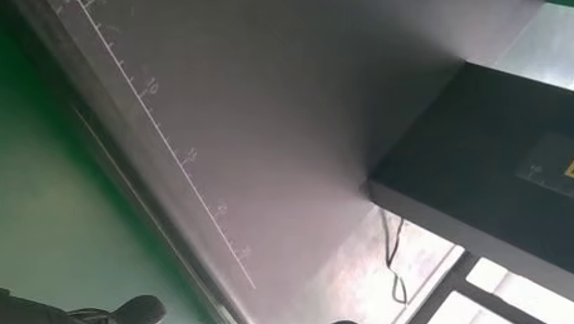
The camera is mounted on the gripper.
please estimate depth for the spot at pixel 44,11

Approximately 0.188m.

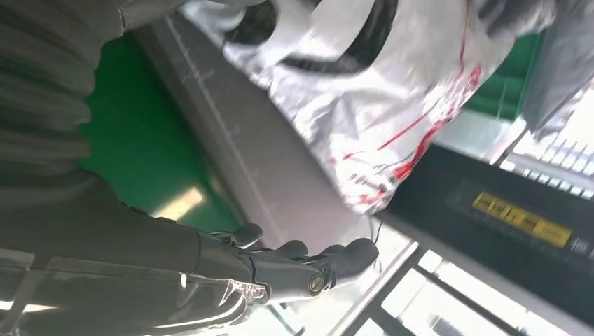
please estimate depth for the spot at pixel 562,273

Approximately 0.262m.

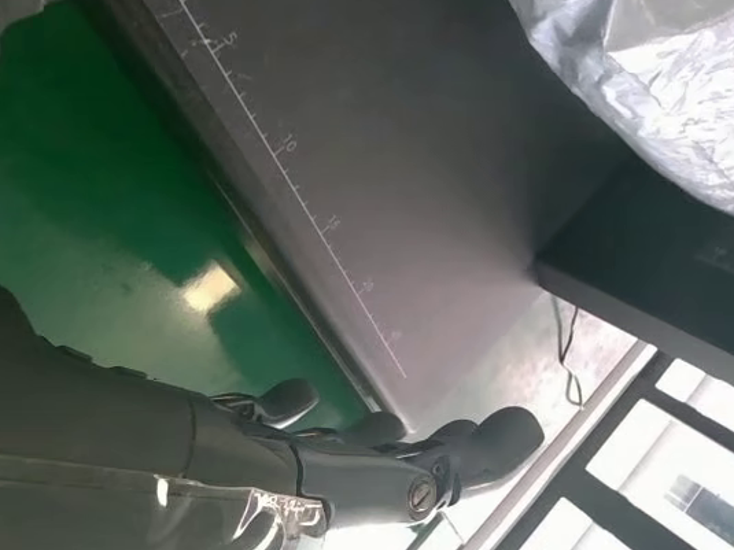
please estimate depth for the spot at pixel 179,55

Approximately 0.196m.

